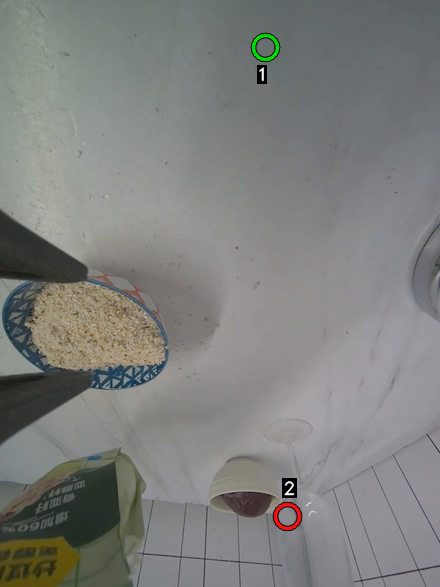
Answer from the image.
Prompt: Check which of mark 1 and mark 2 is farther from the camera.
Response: Mark 2

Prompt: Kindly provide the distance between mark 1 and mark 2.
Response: About 16.5 inches

